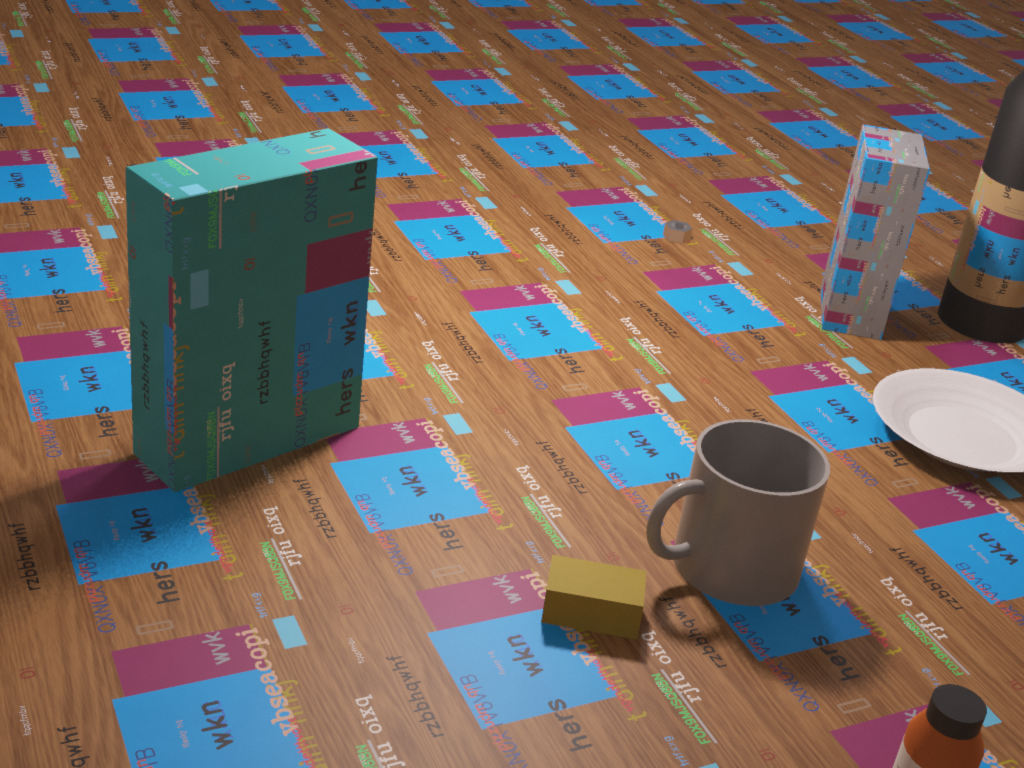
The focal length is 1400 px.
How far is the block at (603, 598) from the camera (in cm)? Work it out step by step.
Physical size ≈ 6.4 cm
Edge pixels: (546, 588), (643, 605)
Size in the image = √((643 − 546)² + (605 − 588)²) = 98 px
Depth = focal length × physical size ÷ size in the image = 1400 × 6.4 ÷ 98 = 91.4 cm
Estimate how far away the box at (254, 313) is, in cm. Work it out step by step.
Physical size ≈ 23.6 cm
Edge pixels: (250, 143), (259, 462)
Size in the image = √((259 − 250)² + (462 − 143)²) = 319 px
Depth = focal length × physical size ÷ size in the image = 1400 × 23.6 ÷ 319 = 103.6 cm
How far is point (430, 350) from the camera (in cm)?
121.7
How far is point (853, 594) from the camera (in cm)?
99.0
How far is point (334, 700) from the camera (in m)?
0.842
